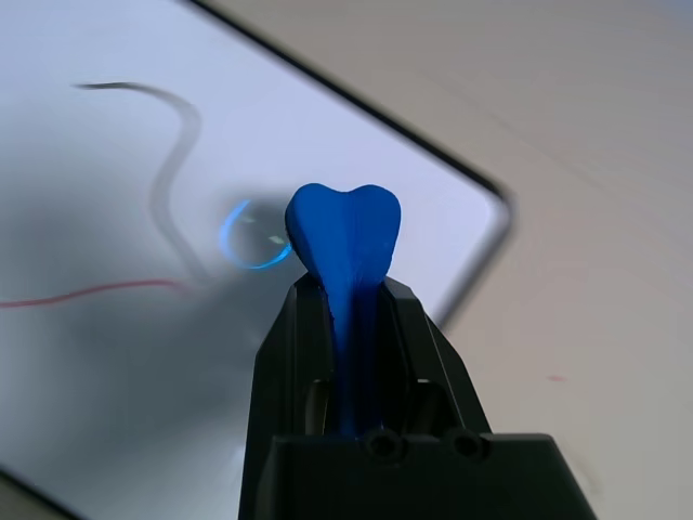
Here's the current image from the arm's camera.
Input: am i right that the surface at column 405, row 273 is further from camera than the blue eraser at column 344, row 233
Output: yes
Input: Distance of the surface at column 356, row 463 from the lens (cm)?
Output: 6.2 cm
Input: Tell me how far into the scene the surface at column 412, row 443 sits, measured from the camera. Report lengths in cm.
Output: 6.5 cm
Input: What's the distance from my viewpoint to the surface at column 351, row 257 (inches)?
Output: 4.9 in
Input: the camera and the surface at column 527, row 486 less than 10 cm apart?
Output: yes
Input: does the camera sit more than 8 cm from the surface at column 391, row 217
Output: yes
